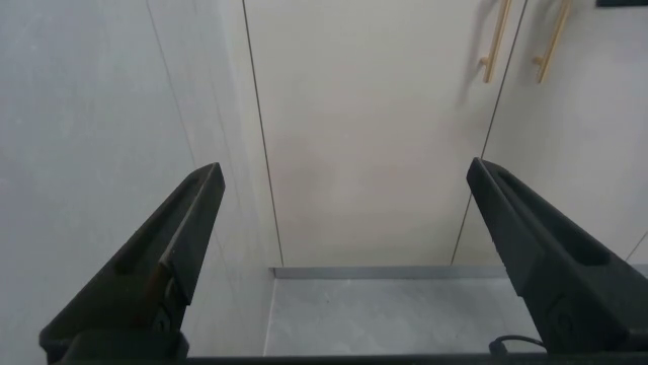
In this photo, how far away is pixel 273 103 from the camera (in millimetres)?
599

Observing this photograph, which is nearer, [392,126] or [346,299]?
[392,126]

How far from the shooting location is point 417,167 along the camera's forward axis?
0.689 metres

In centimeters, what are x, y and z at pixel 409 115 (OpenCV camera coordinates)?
(16.1, -13.3, 61.3)

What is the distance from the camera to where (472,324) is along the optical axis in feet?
2.676

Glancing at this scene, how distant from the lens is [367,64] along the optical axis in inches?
21.81

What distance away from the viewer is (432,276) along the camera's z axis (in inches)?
37.24

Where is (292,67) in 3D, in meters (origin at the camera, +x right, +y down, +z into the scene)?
(-0.052, -0.202, 0.560)

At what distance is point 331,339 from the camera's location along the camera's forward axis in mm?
791

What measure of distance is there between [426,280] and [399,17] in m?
0.694

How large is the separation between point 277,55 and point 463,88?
1.073 ft

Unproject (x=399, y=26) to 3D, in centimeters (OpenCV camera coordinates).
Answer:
(12.0, -25.1, 51.7)

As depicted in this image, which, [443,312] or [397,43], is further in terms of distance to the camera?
[443,312]

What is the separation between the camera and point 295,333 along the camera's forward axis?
0.802 m

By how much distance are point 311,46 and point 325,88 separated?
0.248 feet

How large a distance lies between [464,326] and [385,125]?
55.1 centimetres

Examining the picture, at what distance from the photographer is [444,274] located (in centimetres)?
94.9

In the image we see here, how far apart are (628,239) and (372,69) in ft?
2.557

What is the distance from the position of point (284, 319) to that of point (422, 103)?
603 millimetres

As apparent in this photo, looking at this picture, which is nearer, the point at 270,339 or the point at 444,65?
the point at 444,65

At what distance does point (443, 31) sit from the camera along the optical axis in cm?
52.1
